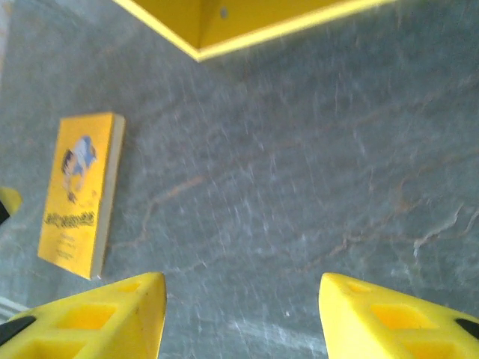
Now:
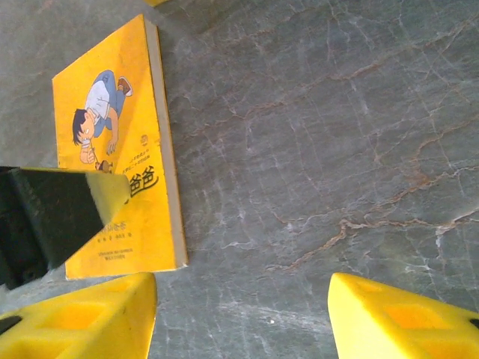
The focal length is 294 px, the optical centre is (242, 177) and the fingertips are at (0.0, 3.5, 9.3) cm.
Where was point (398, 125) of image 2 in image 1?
[387, 163]
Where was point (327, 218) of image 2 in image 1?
[332, 232]
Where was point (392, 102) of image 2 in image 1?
[383, 146]
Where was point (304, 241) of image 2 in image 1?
[315, 249]
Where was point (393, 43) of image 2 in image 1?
[383, 104]
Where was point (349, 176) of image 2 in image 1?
[350, 200]
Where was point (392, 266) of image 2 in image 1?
[381, 271]
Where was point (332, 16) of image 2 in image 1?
[339, 80]
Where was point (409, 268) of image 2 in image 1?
[393, 273]
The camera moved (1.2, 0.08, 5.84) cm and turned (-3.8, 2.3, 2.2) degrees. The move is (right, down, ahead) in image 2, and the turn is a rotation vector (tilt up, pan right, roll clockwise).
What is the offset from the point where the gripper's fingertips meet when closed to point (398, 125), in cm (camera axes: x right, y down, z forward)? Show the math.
Same point in image 1: (387, 163)
Lens distortion: small
Corrected for the turn = (387, 163) rotated by (3.8, -2.3, -2.2) degrees = (372, 139)
Parallax in x = 372 - 398 = -26 px
Pixels from centre = 372 - 242 = 130 px
Depth = (focal length * move right - pixels from centre * move ahead) / parallax = (294 * 1.2 - 130 * 5.84) / (-26) = (352.8 - 759.2) / (-26) = -406.4 / (-26) = 15.6 cm
Right of the camera = (x - centre x) * depth / focal length = (398 - 242) * 15.6 / 294 = 8.3 cm
Down from the camera = (y - centre y) * depth / focal length = (125 - 177) * 15.6 / 294 = -2.8 cm
Offset = (right, down, depth) - fingertips = (8.3, -2.8, 15.6) - (0.0, 3.5, 9.3) = (8.3, -6.3, 6.3) cm
Is that point where the fingertips would close? no
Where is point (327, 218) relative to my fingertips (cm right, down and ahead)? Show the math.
Same point in image 1: (332, 232)
Lens distortion: small, but the shift is too small to rely on once the turn is undone
Depth: about 17.7 cm
Right of the camera = (x - centre x) * depth / focal length = (327 - 242) * 17.7 / 294 = 5.1 cm
Down from the camera = (y - centre y) * depth / focal length = (218 - 177) * 17.7 / 294 = 2.5 cm
Offset = (right, down, depth) - fingertips = (5.1, 2.5, 17.7) - (0.0, 3.5, 9.3) = (5.1, -1.0, 8.4) cm
Is that point where the fingertips would close? no
